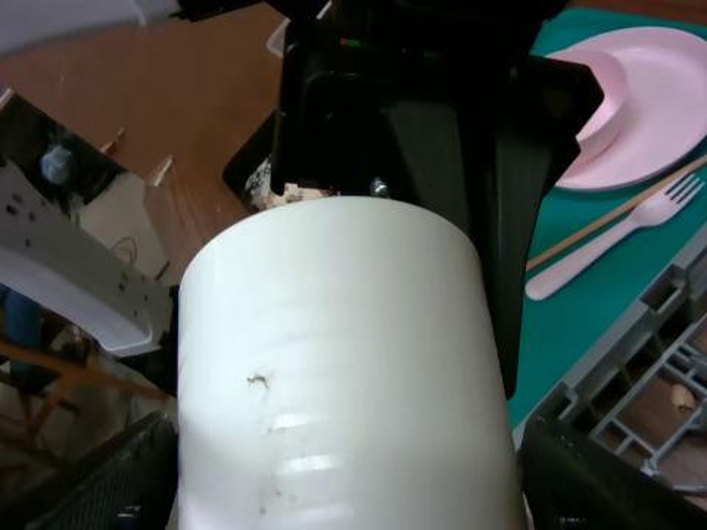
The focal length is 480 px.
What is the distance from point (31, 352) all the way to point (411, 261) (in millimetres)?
1870

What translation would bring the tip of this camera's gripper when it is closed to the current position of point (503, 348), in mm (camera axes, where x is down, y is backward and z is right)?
(-15, -19, 37)

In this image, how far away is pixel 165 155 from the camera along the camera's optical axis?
0.920m

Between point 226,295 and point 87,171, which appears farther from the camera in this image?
point 87,171

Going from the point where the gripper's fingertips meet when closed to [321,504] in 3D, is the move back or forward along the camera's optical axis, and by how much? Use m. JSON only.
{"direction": "back", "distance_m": 0.028}

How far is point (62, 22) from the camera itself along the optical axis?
19.0cm

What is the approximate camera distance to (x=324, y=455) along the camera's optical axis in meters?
0.070

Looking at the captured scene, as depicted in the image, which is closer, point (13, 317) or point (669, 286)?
point (669, 286)

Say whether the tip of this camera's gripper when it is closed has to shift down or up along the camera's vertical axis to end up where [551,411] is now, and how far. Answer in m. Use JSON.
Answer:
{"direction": "down", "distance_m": 0.055}

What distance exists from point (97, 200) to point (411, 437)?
10.792 ft

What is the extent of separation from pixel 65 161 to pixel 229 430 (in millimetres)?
3216

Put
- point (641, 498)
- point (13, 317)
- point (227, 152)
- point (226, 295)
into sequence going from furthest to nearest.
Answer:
point (13, 317) > point (227, 152) > point (226, 295) > point (641, 498)

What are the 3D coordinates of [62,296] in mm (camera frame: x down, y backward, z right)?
(23, -349, -215)

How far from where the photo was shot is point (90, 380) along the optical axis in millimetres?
1732

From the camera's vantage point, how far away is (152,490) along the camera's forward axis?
0.274 ft

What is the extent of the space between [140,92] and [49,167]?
7.770 ft

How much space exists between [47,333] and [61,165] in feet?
4.720

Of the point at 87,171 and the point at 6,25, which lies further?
the point at 87,171

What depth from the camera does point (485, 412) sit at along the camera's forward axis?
3.23 inches

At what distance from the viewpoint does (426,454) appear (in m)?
0.071

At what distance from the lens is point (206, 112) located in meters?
0.899

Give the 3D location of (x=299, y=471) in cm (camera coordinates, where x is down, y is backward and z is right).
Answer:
(3.0, -7.0, -0.8)

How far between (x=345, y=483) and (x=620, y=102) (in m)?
0.441

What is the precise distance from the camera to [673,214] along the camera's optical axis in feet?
1.262

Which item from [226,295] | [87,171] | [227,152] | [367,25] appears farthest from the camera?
[87,171]

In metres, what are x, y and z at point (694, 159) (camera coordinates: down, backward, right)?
(-0.088, -0.399, 0.287)

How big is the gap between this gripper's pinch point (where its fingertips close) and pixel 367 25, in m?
0.111
